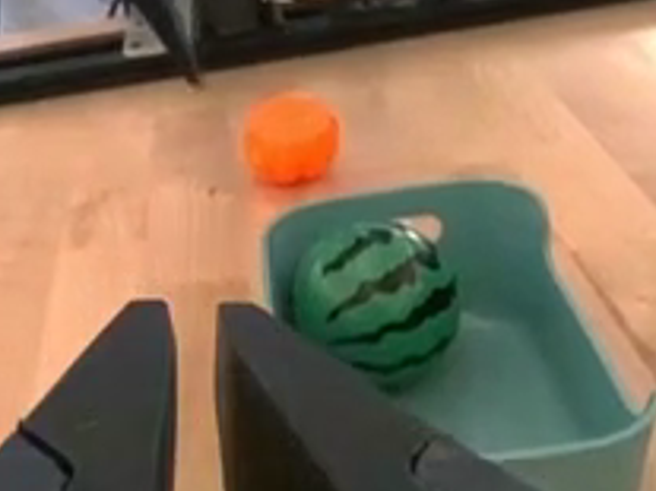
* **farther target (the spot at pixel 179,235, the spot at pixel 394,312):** spot at pixel 179,235
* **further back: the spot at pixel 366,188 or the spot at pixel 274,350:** spot at pixel 366,188
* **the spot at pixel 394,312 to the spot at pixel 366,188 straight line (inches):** 7.5
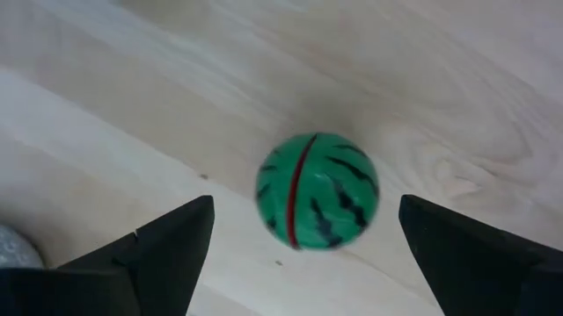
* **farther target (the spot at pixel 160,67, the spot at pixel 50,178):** spot at pixel 50,178
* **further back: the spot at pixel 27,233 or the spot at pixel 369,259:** spot at pixel 27,233
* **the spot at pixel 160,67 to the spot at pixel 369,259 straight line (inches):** 7.2
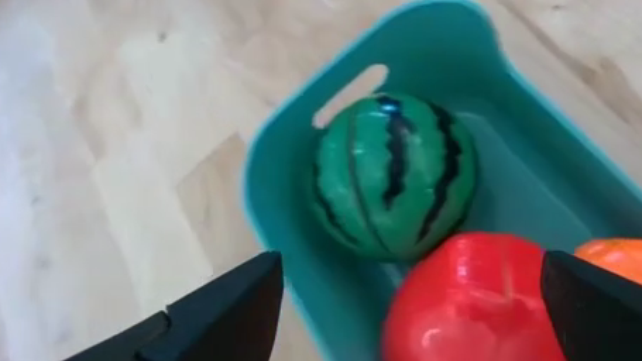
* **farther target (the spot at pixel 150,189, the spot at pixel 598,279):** spot at pixel 150,189
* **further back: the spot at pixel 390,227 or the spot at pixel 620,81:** spot at pixel 620,81
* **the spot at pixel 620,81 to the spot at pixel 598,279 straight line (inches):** 4.7
